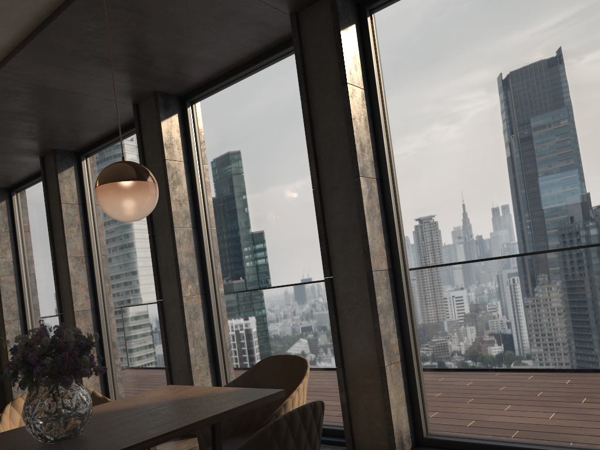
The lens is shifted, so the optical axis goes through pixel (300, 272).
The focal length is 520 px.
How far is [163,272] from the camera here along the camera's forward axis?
465cm

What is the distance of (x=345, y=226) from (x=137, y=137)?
94.6 inches

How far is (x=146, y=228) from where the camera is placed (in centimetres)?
522

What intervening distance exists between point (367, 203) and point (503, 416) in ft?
5.00

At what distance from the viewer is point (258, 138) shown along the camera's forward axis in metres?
4.17

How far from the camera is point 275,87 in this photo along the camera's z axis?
403 centimetres

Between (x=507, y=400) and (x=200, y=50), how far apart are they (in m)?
3.22

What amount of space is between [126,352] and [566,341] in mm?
4353

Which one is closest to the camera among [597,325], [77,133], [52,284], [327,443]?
[597,325]

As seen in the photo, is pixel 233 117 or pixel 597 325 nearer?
pixel 597 325

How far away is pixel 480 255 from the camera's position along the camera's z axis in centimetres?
310

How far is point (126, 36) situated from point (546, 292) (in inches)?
124

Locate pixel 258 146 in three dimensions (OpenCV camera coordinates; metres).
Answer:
(-0.33, -1.02, 4.17)

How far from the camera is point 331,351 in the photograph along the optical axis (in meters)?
3.84

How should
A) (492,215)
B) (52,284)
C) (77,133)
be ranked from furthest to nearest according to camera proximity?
(52,284) > (77,133) > (492,215)

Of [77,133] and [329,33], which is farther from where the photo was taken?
[77,133]

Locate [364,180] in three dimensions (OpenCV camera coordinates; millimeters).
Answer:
(411, -582, 3283)

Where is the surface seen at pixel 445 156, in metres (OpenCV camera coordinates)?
(0.90, -0.72, 3.20)

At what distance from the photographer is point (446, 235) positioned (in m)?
3.22

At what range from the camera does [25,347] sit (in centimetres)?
166

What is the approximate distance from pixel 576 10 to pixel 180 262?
3.30 metres

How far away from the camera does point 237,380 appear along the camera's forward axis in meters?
2.71

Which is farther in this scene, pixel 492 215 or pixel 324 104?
pixel 324 104
